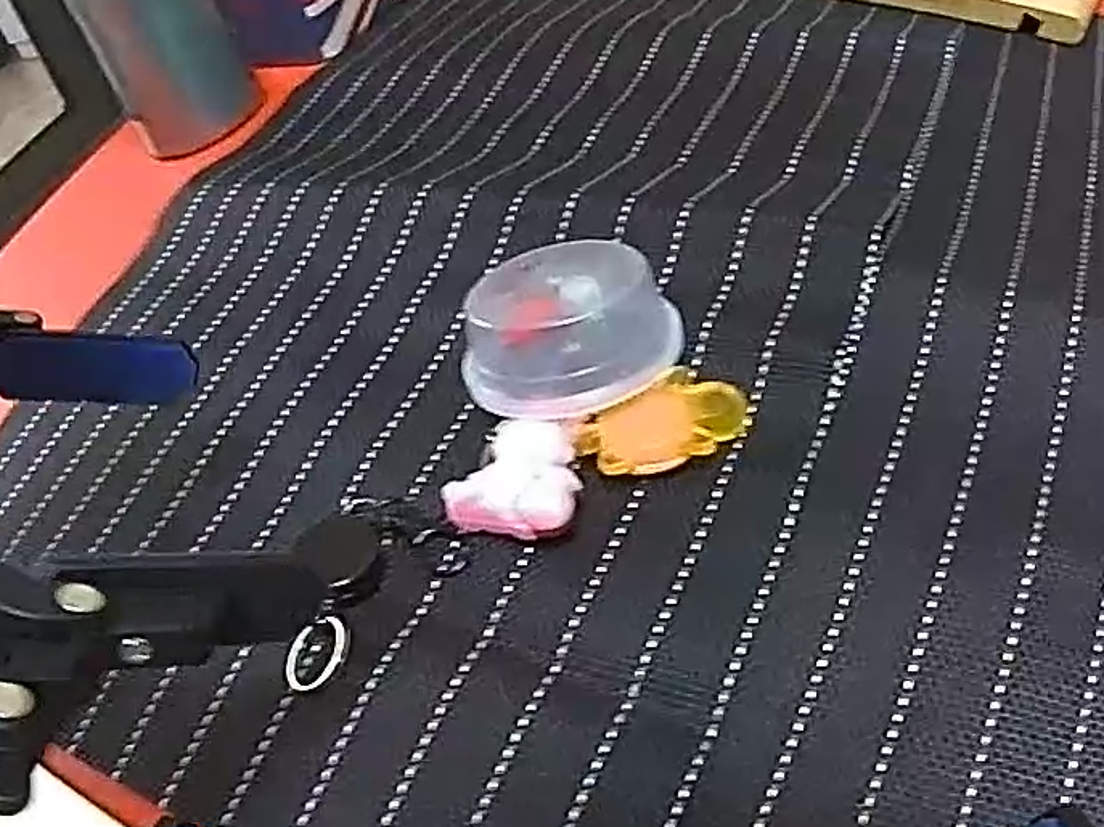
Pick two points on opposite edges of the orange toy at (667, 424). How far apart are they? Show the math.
Actual span ≈ 4.0 cm
Endpoints: (598, 465), (733, 387)
Span in pixels = √((733 - 598)² + (465 - 387)²) = 156 px
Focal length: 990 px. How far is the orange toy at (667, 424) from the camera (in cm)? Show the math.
Depth = focal length × actual span / span in pixels = 990 × 4.0 / 156 = 25.4 cm
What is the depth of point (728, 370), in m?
0.266
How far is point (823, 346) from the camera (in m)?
0.262
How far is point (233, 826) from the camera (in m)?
0.217
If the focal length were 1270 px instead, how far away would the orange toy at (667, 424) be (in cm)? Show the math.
Depth = focal length × actual span / span in pixels = 1270 × 4.0 / 156 = 32.6 cm
